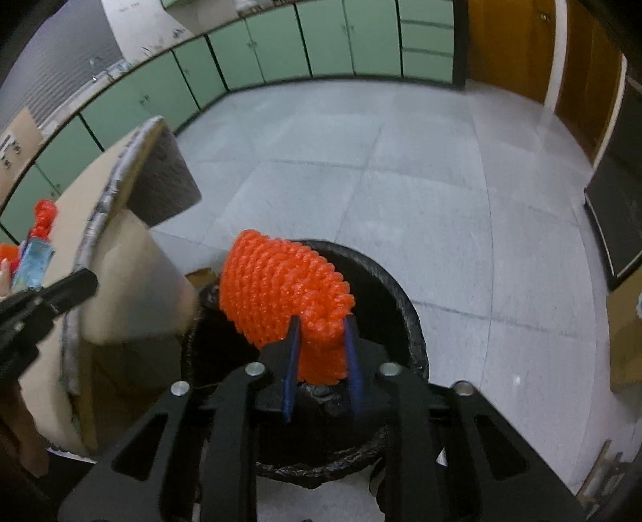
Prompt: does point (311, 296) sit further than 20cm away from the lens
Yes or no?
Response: No

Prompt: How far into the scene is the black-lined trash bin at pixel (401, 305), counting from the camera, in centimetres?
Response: 29.4cm

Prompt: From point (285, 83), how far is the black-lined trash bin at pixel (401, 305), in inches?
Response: 85.7in

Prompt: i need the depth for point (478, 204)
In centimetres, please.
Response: 71.9cm

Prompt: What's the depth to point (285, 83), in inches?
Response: 67.0in

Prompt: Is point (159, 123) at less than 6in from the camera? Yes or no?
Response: No

